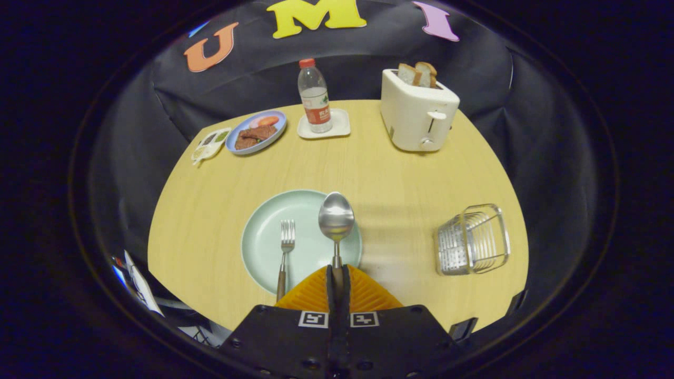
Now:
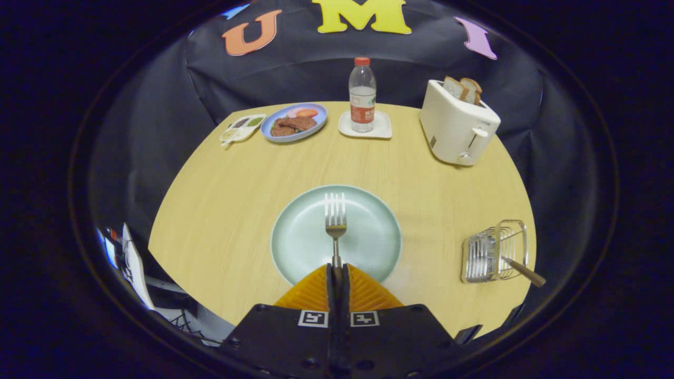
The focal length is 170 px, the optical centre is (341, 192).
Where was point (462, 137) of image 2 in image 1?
[419, 122]
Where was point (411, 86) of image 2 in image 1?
[370, 78]
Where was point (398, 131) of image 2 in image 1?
[357, 126]
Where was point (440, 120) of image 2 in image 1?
[395, 109]
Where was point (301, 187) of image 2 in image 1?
[265, 195]
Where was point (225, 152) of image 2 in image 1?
[197, 171]
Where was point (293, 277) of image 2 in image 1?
[265, 282]
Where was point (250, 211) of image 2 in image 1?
[225, 224]
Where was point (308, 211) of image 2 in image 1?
[272, 218]
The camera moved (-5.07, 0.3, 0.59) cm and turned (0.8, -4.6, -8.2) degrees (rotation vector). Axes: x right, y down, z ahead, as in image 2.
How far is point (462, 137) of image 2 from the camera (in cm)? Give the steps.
Same point in image 1: (419, 122)
Lens distortion: too large to triangulate
Depth by eye ≈ 26.0 cm
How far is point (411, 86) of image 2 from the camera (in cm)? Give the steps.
Same point in image 1: (370, 78)
Lens distortion: too large to triangulate
Depth by eye ≈ 49.5 cm
